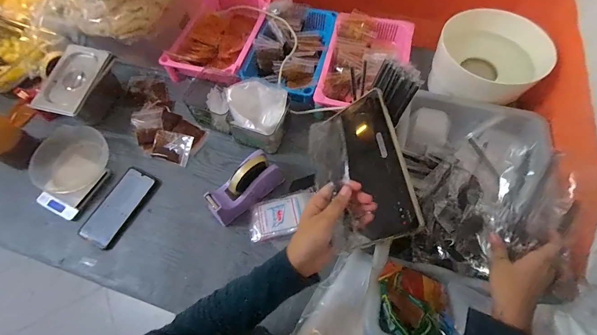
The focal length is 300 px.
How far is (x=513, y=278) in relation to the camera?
341 mm

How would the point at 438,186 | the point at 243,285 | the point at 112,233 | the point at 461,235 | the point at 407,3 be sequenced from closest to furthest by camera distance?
1. the point at 243,285
2. the point at 461,235
3. the point at 438,186
4. the point at 112,233
5. the point at 407,3

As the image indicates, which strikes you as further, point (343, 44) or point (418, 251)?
point (343, 44)

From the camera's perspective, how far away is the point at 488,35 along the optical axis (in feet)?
2.149

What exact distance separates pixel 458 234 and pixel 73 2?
899mm

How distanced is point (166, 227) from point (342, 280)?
0.376 meters

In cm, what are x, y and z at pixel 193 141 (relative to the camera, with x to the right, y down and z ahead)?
(-24.2, -6.0, 68.2)

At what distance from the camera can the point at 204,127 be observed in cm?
71.2

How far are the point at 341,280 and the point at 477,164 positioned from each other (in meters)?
0.307

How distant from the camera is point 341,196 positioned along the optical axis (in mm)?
351

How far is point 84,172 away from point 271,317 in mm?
504

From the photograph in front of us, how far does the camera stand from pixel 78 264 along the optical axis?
0.589 meters

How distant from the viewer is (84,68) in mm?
688

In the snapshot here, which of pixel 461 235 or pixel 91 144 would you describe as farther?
pixel 91 144

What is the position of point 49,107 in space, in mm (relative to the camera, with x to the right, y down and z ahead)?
(-543, -131, 642)

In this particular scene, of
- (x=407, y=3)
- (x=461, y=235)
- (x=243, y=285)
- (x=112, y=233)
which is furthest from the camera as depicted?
(x=407, y=3)

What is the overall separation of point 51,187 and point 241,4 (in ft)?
2.143

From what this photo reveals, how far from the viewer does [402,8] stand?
0.927 meters

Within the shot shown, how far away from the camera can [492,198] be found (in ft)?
1.458

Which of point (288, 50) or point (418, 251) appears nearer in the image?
point (418, 251)

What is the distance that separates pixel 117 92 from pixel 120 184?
10.36 inches

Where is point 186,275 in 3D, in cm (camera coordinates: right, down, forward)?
(-22.4, 21.4, 59.1)

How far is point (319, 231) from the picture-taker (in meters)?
0.342
